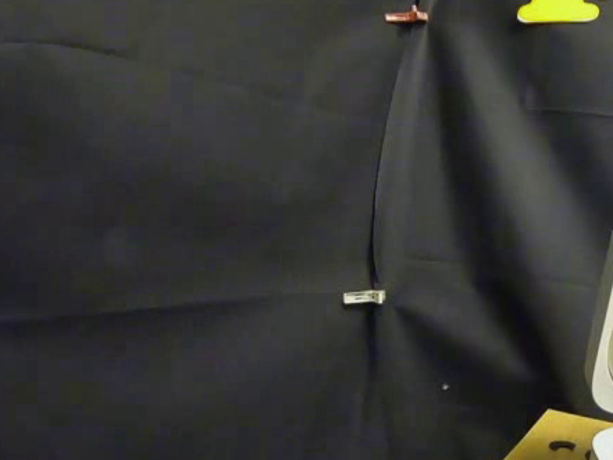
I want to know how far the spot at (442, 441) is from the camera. 88.2 cm.
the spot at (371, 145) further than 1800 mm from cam No.
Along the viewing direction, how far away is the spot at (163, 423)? 61.2 cm.
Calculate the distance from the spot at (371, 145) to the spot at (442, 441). 77.2 cm.
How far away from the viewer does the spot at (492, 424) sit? 83.0 cm.
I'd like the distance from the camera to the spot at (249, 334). 74.0 cm.
